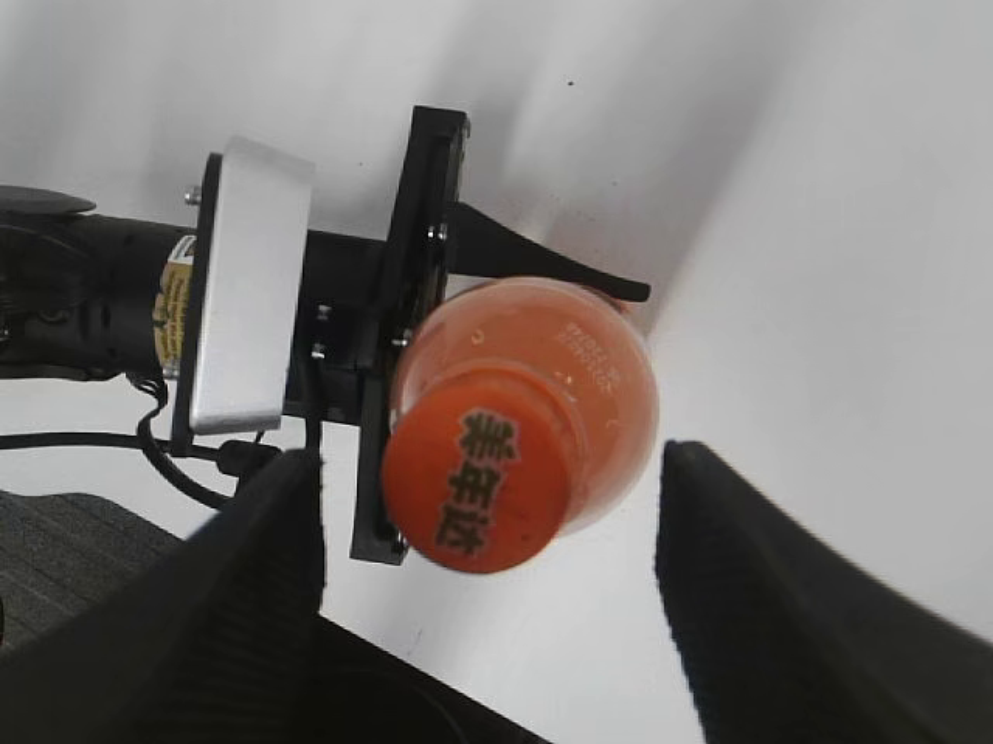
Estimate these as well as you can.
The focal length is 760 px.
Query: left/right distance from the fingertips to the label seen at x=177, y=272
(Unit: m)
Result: Left 0.102 metres
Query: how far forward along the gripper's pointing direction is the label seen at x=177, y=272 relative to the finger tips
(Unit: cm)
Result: 14.3 centimetres
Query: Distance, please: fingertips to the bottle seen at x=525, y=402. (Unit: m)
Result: 0.018 metres
